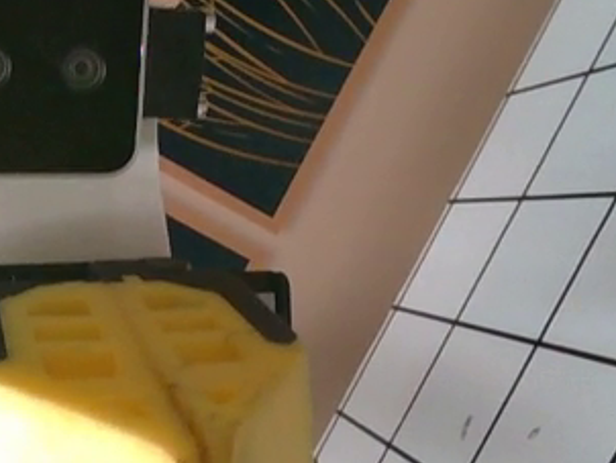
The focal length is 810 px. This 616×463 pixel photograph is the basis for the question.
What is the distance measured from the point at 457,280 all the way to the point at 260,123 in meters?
0.231

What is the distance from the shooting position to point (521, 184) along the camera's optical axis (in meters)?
0.627

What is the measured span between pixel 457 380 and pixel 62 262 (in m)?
0.435

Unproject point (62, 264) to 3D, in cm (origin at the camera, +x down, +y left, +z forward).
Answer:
(0.6, 5.0, 15.9)

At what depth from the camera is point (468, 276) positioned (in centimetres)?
62.2

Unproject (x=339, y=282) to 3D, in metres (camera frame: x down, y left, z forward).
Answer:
(0.047, -0.027, 0.746)

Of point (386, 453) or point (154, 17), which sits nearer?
point (154, 17)

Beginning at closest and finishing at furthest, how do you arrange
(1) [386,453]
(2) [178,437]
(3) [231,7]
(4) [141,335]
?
(2) [178,437] < (4) [141,335] < (1) [386,453] < (3) [231,7]

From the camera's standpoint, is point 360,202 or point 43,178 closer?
point 43,178

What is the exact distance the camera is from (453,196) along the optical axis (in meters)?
0.713

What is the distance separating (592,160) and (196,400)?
0.510 meters

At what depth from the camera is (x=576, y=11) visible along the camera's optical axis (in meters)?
0.701

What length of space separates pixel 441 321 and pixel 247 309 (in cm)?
49.8

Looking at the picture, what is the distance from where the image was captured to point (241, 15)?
0.734 m

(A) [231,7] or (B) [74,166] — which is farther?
(A) [231,7]

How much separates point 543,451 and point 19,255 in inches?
14.12

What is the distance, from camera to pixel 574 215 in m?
0.547

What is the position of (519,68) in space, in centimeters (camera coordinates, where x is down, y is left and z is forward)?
(-13.3, -17.2, 73.3)

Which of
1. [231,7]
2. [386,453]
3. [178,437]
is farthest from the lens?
[231,7]

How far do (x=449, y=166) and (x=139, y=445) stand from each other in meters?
0.689

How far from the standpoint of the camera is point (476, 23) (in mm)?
786

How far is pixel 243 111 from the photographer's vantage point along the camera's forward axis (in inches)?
28.93

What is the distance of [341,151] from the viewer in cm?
75.5
